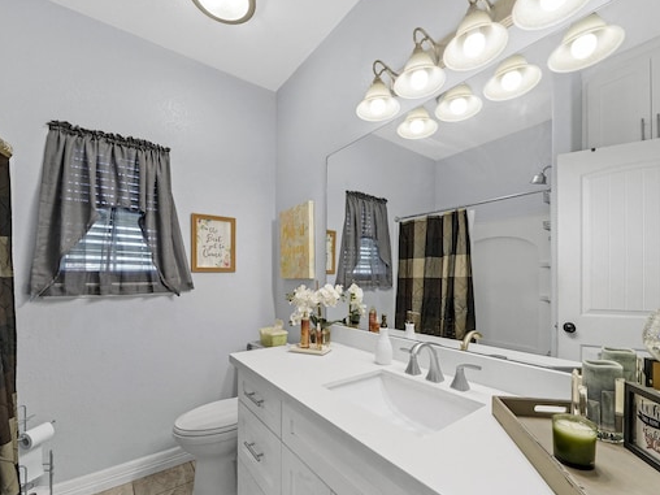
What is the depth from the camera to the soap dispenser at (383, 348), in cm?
148.7
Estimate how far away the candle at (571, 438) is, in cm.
61.6
